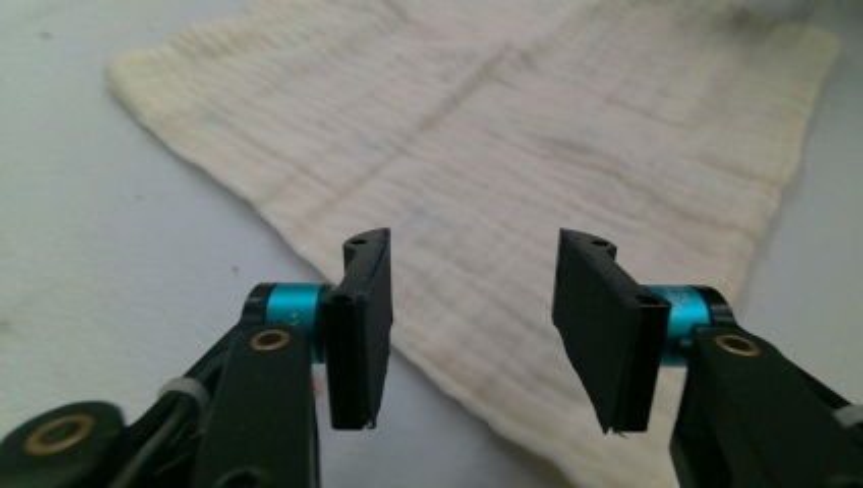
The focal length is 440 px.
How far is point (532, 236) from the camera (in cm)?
16.4
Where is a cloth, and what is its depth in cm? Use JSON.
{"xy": [475, 125], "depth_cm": 20.0}
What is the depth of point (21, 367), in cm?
13.3
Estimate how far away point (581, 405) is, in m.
0.129
